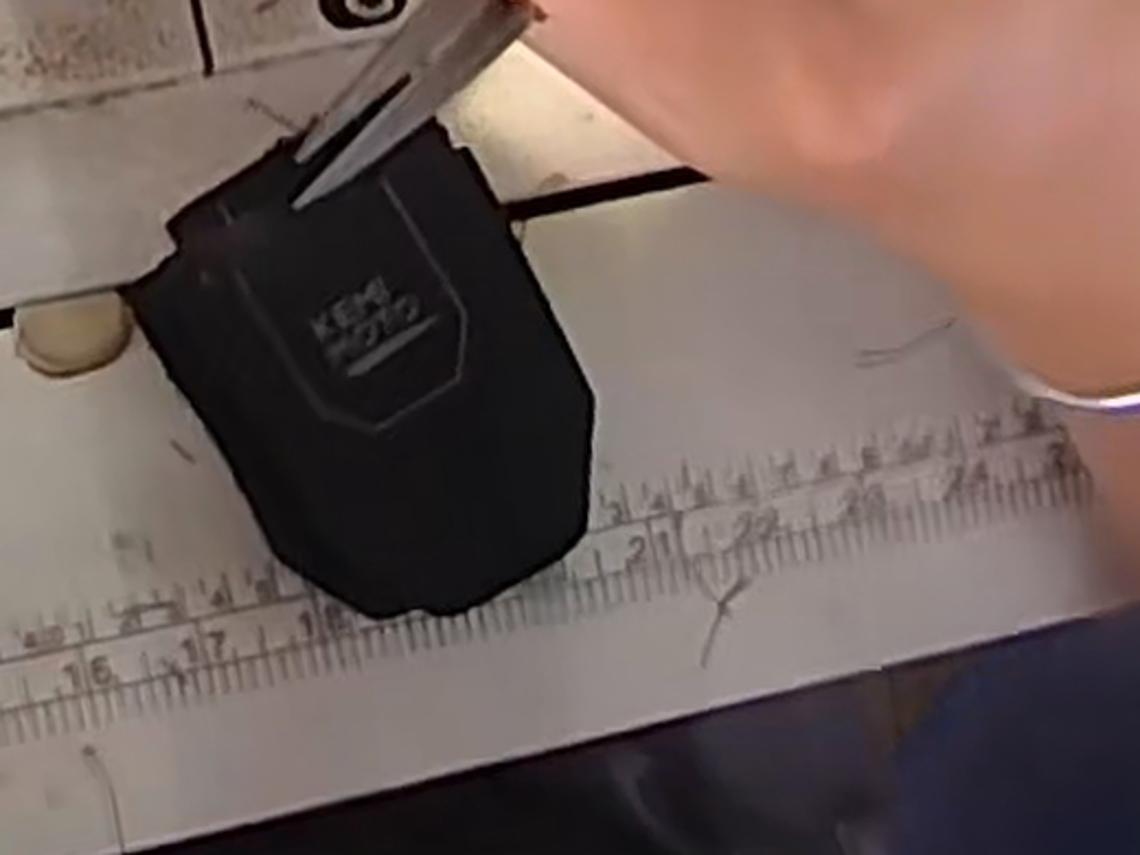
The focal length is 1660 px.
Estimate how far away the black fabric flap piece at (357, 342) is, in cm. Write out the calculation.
Opposite edges: (262, 155), (507, 590)
Real size ≈ 10.4 cm
Apparent size = √((507 - 262)² + (590 - 155)²) = 499 px
Depth = focal length · real size / apparent size = 1660 · 10.4 / 499 = 34.6 cm
